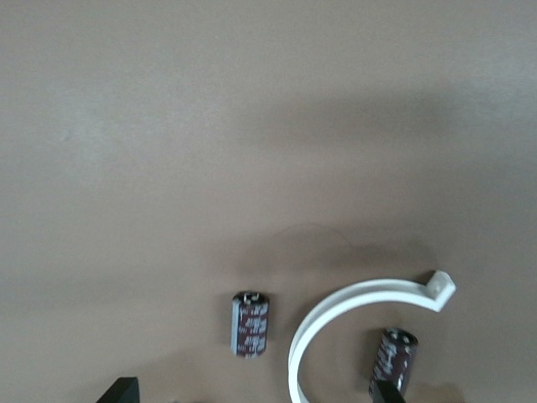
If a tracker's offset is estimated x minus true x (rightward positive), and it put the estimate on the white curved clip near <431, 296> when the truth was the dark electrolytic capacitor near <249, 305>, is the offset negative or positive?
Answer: positive
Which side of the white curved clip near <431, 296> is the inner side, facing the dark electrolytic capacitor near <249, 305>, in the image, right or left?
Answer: left
